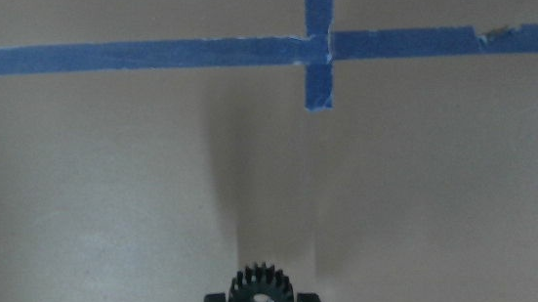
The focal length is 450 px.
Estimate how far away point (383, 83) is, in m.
0.164
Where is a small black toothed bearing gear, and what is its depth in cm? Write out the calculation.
Pixel: (261, 300)
Opposite edges: (228, 299), (293, 299)
Apparent span = 293 - 228 = 65 px
True span ≈ 2.2 cm
Distance = focal length · true span / apparent span = 450 · 2.2 / 65 = 15.2 cm
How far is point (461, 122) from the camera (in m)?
0.165
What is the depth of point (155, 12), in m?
0.162
